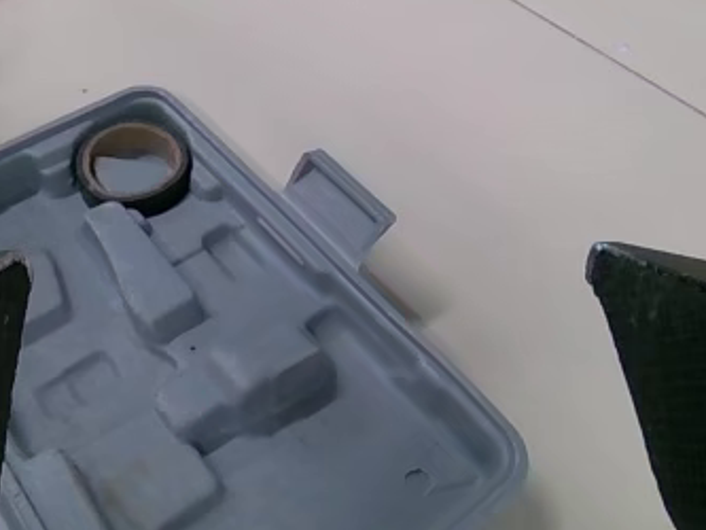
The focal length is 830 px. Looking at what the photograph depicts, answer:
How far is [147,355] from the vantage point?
247 millimetres

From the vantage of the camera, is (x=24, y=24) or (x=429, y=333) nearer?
(x=429, y=333)

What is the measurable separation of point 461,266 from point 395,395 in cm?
6.2

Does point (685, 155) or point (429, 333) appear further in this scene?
point (685, 155)

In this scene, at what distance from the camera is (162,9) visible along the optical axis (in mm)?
377

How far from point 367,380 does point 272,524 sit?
0.051 metres

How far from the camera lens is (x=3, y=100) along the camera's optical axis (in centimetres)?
33.0

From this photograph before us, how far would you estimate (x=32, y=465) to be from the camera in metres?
0.216

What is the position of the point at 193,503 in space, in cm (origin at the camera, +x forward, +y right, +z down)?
(21.9, -4.2, 6.2)

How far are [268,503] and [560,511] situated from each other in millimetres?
78

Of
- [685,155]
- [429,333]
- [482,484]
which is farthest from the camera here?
[685,155]

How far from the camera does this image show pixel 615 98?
356 mm

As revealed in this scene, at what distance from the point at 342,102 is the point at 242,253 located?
0.098 meters

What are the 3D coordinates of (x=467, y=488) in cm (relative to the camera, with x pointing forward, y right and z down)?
(22.6, 2.9, 5.8)

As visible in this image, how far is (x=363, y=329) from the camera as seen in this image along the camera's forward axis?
256 mm

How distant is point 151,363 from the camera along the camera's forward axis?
0.245 metres

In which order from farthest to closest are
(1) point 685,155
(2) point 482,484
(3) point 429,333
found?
(1) point 685,155 → (3) point 429,333 → (2) point 482,484

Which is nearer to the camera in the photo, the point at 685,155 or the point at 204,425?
the point at 204,425

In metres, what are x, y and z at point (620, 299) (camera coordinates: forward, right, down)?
(0.102, 0.031, 0.004)

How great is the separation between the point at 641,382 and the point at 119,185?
227mm

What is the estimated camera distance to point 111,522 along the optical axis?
0.698 ft

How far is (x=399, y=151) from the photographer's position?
0.325 metres

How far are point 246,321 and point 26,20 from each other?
8.22 inches
